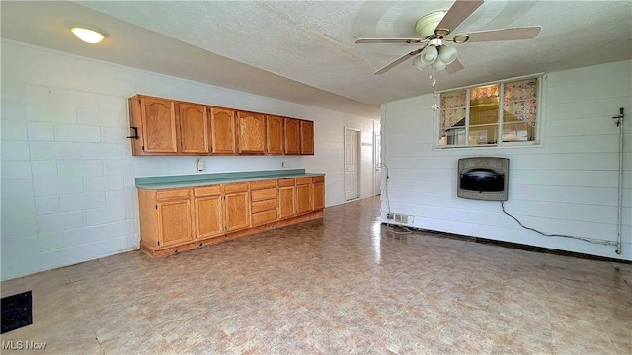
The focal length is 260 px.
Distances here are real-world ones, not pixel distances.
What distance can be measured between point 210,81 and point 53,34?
186cm

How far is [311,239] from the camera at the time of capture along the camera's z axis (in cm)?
423

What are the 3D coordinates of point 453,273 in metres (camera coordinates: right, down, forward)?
(1.55, 1.08, 2.93)

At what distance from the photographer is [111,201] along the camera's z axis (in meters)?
3.54

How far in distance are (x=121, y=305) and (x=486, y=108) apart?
5.18 meters

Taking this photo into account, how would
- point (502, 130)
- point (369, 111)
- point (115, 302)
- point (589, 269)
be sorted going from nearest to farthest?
point (115, 302) < point (589, 269) < point (502, 130) < point (369, 111)

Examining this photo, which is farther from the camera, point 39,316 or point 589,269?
point 589,269

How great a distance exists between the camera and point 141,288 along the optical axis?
8.69 ft

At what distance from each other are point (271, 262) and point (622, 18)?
4076mm

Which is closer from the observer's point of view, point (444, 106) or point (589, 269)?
point (589, 269)

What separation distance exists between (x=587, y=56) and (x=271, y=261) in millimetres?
4401

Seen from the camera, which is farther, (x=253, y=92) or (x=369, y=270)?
(x=253, y=92)

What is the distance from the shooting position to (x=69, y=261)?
10.6 ft

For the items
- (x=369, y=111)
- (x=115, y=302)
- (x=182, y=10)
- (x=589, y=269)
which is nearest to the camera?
(x=182, y=10)

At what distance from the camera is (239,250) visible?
12.2ft

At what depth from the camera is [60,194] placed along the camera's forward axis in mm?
3160

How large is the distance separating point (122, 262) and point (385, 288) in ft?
10.6

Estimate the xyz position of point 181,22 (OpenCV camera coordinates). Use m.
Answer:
(-1.09, -1.25, 2.10)

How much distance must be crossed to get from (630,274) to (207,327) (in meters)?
4.36

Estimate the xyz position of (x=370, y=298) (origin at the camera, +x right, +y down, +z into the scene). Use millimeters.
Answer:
(509, 1123, 2416)

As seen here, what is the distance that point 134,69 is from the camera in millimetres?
3635

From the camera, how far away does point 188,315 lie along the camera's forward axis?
2191mm

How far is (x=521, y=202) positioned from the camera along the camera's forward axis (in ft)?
12.4
